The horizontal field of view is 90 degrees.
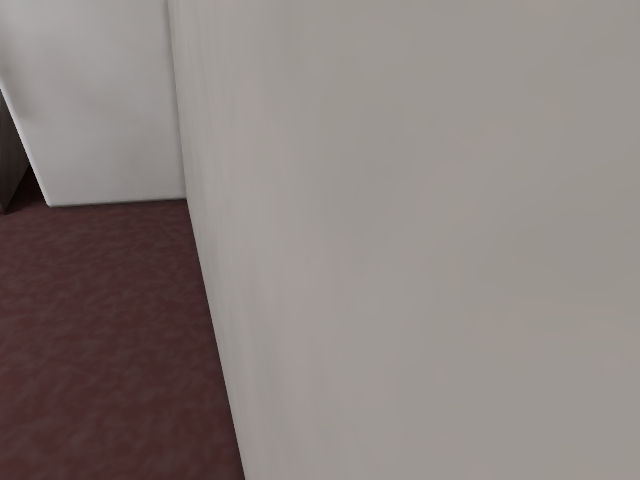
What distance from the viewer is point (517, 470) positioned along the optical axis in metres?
0.112

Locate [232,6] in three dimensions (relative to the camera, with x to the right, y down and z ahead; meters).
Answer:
(-0.106, -0.284, 0.390)

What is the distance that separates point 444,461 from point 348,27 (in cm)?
22.0

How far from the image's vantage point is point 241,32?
36.7 centimetres

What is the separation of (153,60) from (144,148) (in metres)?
0.432

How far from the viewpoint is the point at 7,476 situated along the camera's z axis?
83.1 cm

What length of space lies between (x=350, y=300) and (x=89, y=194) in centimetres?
197.5

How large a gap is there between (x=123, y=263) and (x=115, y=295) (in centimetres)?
19.8

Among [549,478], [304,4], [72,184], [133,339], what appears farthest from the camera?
[72,184]

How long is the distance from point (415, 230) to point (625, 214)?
0.074 meters

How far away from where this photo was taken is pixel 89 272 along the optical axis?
1398 mm

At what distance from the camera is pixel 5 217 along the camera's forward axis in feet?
5.189

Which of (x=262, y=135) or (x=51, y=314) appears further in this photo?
(x=51, y=314)

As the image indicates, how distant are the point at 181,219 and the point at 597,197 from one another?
75.54 inches

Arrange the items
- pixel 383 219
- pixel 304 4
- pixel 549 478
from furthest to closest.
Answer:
pixel 304 4 > pixel 383 219 > pixel 549 478

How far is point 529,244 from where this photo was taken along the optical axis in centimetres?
9.9

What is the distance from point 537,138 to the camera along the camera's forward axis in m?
0.093

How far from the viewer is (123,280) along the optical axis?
54.89 inches

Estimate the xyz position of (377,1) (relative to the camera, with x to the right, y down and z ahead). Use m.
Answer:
(0.027, -0.110, 0.149)

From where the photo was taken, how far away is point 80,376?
41.47 inches

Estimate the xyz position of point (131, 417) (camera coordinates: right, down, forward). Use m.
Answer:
(-0.578, 0.544, 0.984)

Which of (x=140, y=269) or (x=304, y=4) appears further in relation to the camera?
(x=140, y=269)

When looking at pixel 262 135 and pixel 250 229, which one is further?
pixel 250 229
